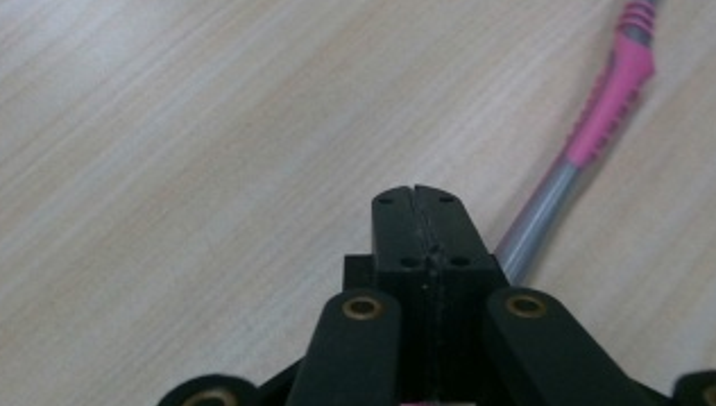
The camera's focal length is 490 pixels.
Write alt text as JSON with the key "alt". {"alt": "Black gripper jaws above a pale wood-grain surface, with a pink and grey handle, probably a toothbrush, lying to the right."}
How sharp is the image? The image is rather soft and slightly blurry.
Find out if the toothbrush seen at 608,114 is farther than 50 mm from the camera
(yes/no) yes
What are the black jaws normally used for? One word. Gripping
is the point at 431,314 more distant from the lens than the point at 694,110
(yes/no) no
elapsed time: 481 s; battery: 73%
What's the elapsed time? 481 seconds
